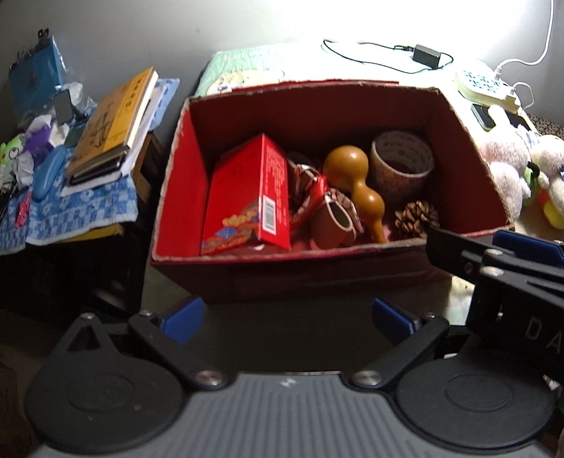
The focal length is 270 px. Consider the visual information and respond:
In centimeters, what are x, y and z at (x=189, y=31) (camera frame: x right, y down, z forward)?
(-23.6, -49.4, 51.8)

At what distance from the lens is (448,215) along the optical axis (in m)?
0.279

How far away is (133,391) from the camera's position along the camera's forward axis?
48 mm

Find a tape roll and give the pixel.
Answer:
[402,165]

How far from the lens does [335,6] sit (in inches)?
18.64

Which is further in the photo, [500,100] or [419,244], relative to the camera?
[500,100]

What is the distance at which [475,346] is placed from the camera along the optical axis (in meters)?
0.065

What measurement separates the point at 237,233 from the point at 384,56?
1.885 feet

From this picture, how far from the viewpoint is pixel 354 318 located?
10.87 inches

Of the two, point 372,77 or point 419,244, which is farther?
point 372,77

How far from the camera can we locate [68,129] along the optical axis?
0.548 metres

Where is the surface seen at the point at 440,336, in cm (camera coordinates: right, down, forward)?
(5.4, 3.7, 7.7)

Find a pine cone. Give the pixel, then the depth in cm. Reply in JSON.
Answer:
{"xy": [417, 218], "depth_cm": 28.7}

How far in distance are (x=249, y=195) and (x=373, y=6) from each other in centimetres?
59.6

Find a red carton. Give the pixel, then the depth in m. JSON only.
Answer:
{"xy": [245, 195], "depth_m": 0.276}

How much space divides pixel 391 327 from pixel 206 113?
28.2cm

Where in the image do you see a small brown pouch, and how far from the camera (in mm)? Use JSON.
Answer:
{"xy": [333, 224], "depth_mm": 275}

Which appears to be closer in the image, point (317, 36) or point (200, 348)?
point (200, 348)

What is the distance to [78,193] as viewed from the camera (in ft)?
1.378

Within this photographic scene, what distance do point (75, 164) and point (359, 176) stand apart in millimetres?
523

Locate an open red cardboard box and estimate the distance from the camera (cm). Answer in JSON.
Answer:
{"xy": [180, 180], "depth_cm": 24.5}

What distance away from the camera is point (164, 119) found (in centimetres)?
73.6

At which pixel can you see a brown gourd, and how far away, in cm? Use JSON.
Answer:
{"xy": [355, 180], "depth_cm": 30.7}
